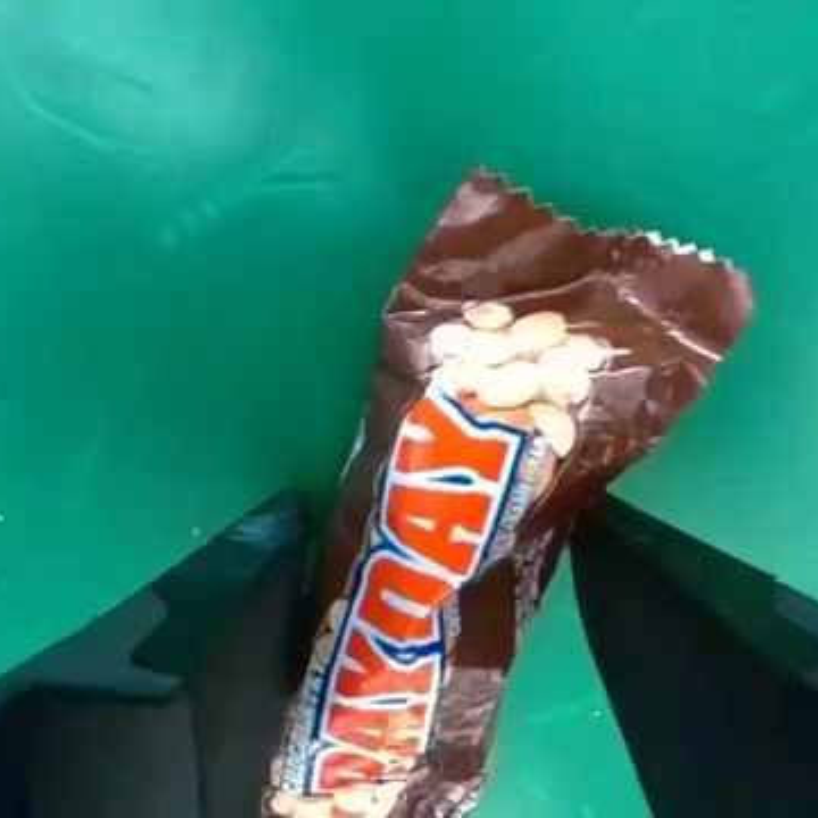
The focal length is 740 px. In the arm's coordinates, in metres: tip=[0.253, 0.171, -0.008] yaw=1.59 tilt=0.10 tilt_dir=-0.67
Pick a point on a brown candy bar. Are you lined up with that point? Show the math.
Brown candy bar: at (491, 491)
Spot straight below the gripper: (457, 532)
Error right in the picture ≈ 0.002 m
Error up in the picture ≈ 0.021 m
Picture right, in the arm's axes = (cos(yaw), sin(yaw)) = (cos(1.59), sin(1.59)) = (-0.019, 1.000)
Picture up, in the arm's axes = (-sin(yaw), cos(yaw)) = (-1.000, -0.019)
Move = error right × picture right + error up × picture up = 0.002 × (-0.019, 1.000) + 0.021 × (-1.000, -0.019) = (-0.021, 0.002) m
New position = tip + move = (0.253, 0.171) + (-0.021, 0.002) = (0.232, 0.173) m
Distance to move = √((-0.021)² + 0.002²) = 0.021 m
Lined up (within 0.02 m)? 0.021 ≥ 0.02, so no
